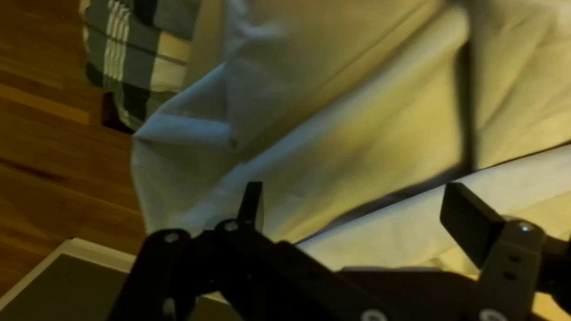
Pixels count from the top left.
please estimate depth for the spot at pixel (x=439, y=47)
Use meters. A rough figure will do.
0.16
Let me know the depth of the spot at pixel (x=499, y=162). Use meters. A rough figure will do.
0.19
For the log: distance between the spot at pixel (x=252, y=183) and the spot at pixel (x=499, y=162) in meters? A rough figure will do.
0.14
How far off is the spot at pixel (x=252, y=183) from whoever took this picture in meters? A rough figure will do.
0.15
How far does the spot at pixel (x=444, y=114) lie from the point of view of this shot in meters? A rough figure will do.
0.19
Is the camera more than 0.23 meters away from the spot at pixel (x=330, y=71)? Return a boolean.
False
The spot at pixel (x=446, y=227) and the spot at pixel (x=473, y=183): which one is nearer to the camera?
spot at pixel (x=446, y=227)
What's the straight distance from the spot at pixel (x=473, y=183) over to the spot at pixel (x=446, y=227) in meters? A rough figure will do.
0.05
